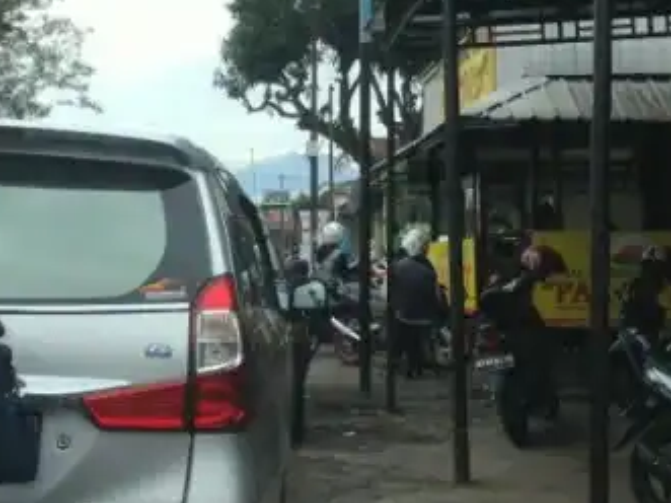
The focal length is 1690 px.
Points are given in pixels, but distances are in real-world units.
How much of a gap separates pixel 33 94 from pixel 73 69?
868 mm

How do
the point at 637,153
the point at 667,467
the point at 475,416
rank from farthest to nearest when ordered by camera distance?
the point at 637,153 > the point at 475,416 > the point at 667,467

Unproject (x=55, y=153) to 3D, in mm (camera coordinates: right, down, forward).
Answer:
(-784, -275, 4708)

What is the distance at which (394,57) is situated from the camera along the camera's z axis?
49.5 feet

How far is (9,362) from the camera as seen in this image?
4.01m

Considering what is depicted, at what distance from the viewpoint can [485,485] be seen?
33.7ft

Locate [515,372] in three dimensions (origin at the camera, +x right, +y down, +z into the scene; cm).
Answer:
(126, 85, 1194)

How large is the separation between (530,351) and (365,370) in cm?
404

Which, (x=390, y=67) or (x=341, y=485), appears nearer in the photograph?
(x=341, y=485)

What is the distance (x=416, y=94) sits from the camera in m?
35.0

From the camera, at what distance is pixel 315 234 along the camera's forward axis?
28.3 m

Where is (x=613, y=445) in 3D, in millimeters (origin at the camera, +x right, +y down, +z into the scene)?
(1846, 1287, 11360)

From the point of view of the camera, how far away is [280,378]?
6.00 m

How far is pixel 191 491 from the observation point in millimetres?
4442

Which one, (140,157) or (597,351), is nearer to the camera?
(140,157)

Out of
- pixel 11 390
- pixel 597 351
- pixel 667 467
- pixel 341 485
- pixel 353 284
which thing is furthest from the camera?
pixel 353 284

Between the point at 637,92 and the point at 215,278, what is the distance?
1225cm

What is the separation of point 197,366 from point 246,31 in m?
38.7

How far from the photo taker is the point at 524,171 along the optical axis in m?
17.5

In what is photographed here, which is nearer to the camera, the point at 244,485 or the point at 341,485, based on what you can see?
the point at 244,485

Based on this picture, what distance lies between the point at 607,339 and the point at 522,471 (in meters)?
4.44

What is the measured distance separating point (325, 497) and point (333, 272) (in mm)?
9475

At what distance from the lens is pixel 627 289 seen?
568 inches
